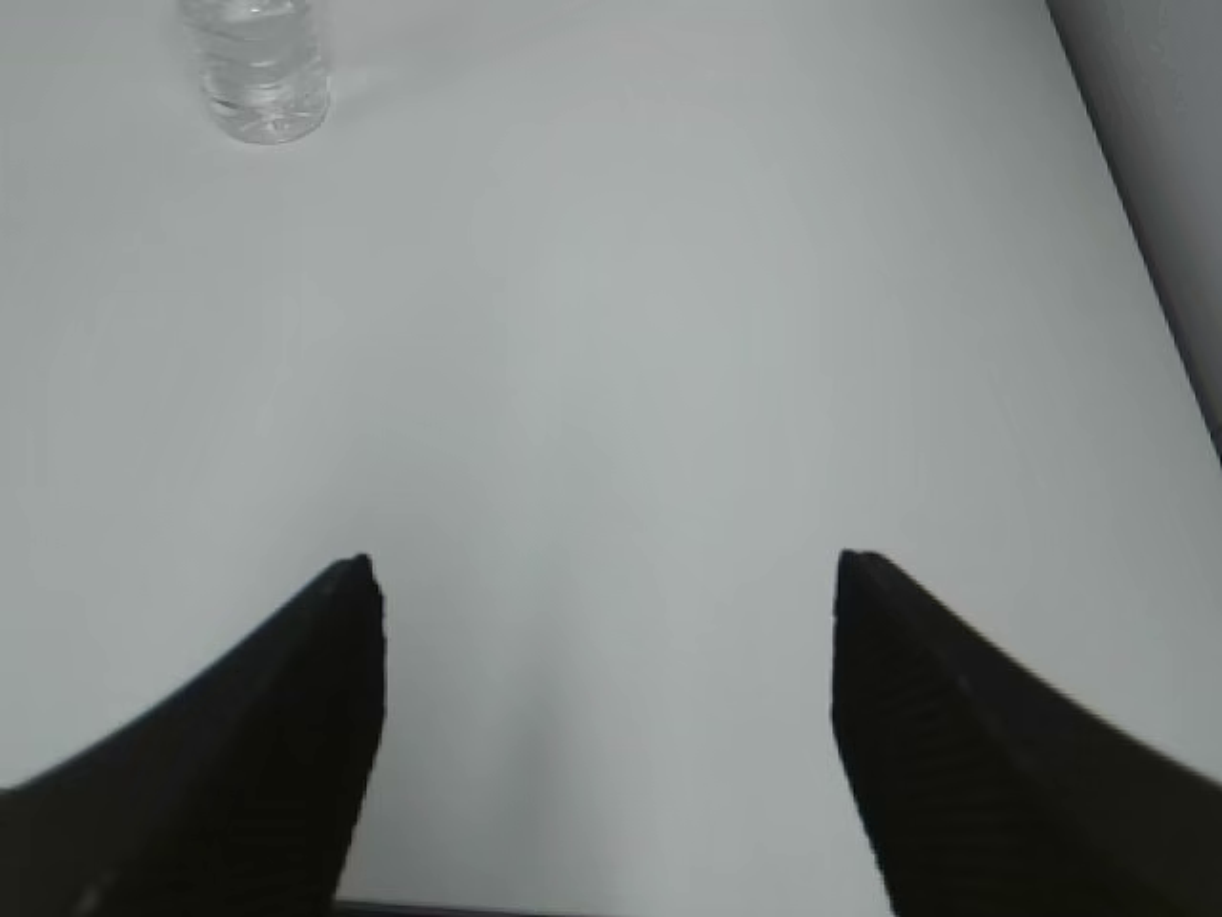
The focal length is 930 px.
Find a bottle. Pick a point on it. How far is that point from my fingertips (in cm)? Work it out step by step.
Where the fingertips would meet: pixel (606, 620), depth ~ 12.1 cm
Bottle: pixel (260, 52), depth ~ 45.0 cm
Forward = object depth - fingertip depth = 45.0 - 12.1 = 32.9 cm
Right of the fingertips ~ -16.8 cm
Down from the fingertips ~ -20.2 cm
Straight-line distance = sqrt(forward**2 + right**2 + down**2) = sqrt(32.9**2 + (-16.8)**2 + (-20.2)**2) = 42.1 cm
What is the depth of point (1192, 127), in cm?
50.8
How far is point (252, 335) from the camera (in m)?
0.421
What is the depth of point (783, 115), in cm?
54.4
